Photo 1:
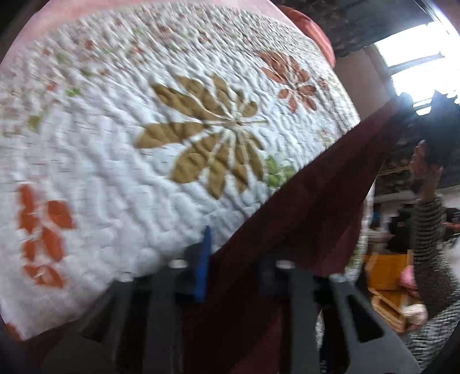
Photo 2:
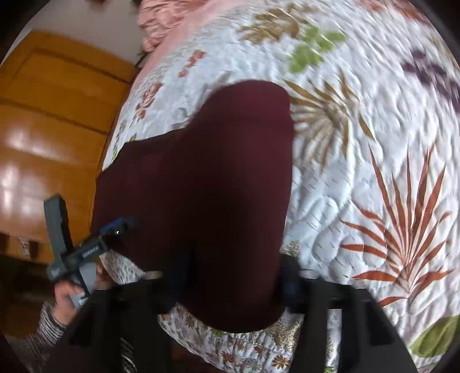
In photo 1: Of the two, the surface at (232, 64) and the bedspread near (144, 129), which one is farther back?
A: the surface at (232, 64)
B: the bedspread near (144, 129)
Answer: A
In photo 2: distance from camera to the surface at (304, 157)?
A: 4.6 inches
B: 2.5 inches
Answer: A
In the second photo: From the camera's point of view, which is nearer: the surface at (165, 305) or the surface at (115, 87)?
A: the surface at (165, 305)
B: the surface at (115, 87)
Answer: A
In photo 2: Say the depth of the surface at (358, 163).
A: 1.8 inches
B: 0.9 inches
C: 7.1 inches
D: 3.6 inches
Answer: D
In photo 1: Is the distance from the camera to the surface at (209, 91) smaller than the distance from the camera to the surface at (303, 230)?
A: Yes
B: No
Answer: B
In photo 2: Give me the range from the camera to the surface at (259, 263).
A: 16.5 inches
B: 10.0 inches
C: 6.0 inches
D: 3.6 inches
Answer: D
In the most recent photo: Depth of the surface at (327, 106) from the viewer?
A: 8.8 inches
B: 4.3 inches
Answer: B
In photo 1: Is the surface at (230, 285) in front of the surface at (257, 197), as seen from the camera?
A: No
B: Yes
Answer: B
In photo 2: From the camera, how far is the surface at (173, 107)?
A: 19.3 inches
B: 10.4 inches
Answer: B
